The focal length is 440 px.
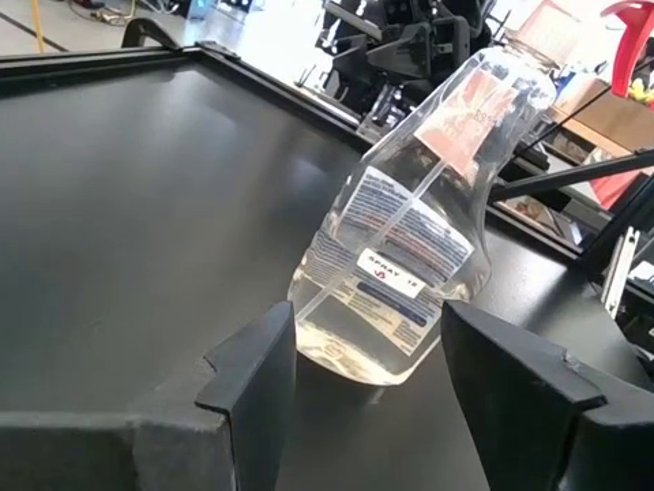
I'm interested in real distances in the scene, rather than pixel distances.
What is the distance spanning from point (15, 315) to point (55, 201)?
109mm

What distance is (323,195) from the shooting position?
505 millimetres

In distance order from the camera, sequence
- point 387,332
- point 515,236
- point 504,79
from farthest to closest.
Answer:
1. point 515,236
2. point 387,332
3. point 504,79

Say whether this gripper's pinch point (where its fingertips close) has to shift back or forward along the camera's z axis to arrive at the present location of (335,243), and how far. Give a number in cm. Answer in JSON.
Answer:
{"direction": "forward", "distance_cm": 14.6}

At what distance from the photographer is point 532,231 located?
2.486 ft

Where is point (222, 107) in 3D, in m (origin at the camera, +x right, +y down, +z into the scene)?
(-0.139, -0.184, 0.589)

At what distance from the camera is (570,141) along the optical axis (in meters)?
2.348

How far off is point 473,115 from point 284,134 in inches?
16.28

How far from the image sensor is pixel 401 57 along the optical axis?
0.503 metres

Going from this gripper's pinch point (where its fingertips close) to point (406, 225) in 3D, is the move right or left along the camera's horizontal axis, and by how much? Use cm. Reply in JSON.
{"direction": "right", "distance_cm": 3.5}

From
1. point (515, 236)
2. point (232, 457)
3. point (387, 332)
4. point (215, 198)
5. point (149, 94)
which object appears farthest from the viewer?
point (515, 236)

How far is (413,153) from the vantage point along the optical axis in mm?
239

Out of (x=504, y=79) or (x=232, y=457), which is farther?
(x=504, y=79)

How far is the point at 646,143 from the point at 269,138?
2406 mm

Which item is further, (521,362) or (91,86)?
(91,86)

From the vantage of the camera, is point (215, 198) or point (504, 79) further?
point (215, 198)

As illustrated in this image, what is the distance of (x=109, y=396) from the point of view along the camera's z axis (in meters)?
0.212

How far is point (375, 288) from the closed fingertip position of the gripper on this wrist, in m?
0.144

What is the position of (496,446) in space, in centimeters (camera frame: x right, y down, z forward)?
(3.1, 3.7, 7.9)

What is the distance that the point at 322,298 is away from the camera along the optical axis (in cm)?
26.7

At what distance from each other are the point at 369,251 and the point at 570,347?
35.2 cm

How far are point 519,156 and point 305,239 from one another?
2.489 feet

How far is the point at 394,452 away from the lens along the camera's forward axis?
0.262m

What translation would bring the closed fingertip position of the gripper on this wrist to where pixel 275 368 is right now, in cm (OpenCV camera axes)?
(-2.0, 0.4, -2.4)

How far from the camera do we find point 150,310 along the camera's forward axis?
26.6cm

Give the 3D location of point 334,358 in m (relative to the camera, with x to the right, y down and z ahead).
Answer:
(0.005, 0.072, 0.282)

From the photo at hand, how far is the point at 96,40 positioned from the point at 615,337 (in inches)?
132.53
